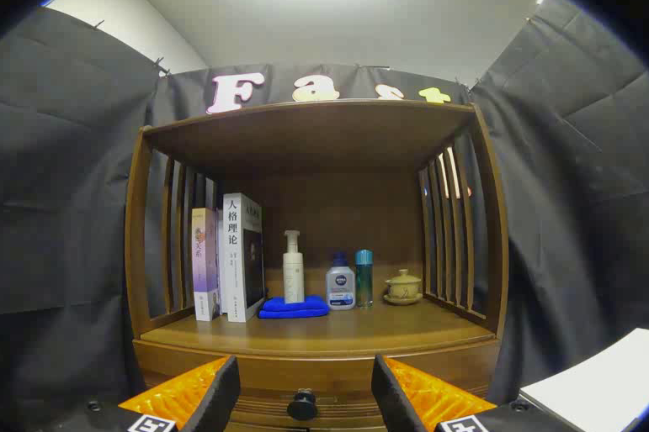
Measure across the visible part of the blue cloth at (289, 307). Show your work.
Real size ≈ 12.9 cm
Edges: (261, 308), (327, 306)
Size in the image = √((327 − 261)² + (308 − 306)²) = 66 px
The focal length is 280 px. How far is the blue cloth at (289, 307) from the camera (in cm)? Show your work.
Distance = focal length × real size / size in the image = 280 × 12.9 / 66 = 54.7 cm
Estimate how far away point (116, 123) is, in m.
0.834
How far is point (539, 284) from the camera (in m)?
0.759
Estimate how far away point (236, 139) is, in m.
0.445
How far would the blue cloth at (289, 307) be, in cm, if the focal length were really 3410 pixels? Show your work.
Distance = focal length × real size / size in the image = 3410 × 12.9 / 66 = 666.5 cm
